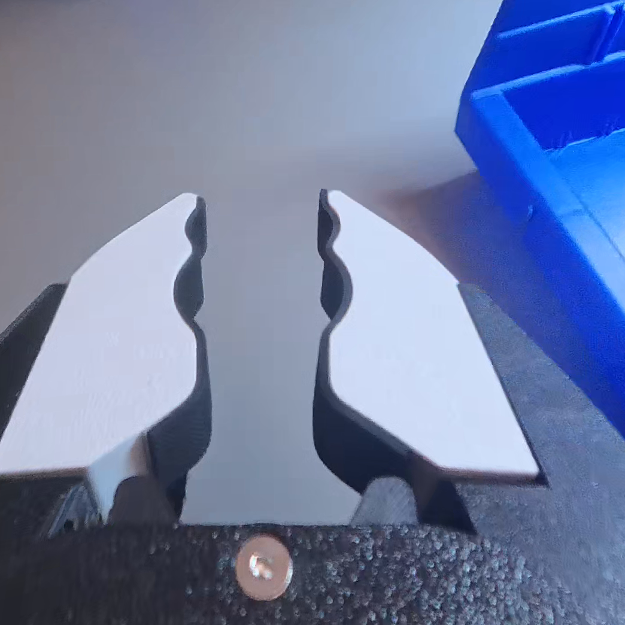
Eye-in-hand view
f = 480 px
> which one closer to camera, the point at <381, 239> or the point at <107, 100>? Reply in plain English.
Going with the point at <381, 239>.
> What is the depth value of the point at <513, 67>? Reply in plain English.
I'd say 20cm.
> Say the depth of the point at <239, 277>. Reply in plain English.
Its depth is about 24cm.
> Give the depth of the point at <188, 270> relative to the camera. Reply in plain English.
Depth: 10cm.
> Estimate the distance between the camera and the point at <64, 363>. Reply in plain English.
Close to 8cm.
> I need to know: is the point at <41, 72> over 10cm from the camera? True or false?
true
